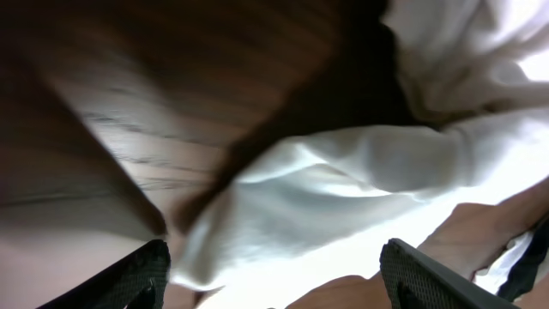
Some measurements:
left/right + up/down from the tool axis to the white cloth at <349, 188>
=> Right by 0.027 m, up by 0.018 m.
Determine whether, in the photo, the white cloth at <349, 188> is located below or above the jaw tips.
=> Above.
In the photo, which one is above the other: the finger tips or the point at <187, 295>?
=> The finger tips.
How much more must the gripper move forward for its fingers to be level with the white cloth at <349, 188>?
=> Approximately 0.014 m.
